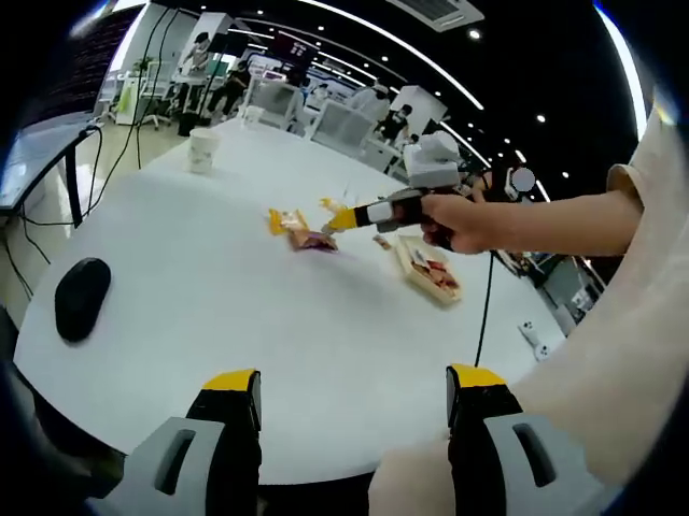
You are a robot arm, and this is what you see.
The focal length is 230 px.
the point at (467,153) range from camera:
511 cm
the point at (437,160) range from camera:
25 cm
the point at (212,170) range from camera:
40 cm
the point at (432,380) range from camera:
29 cm
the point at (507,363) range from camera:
42 cm
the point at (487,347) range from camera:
43 cm
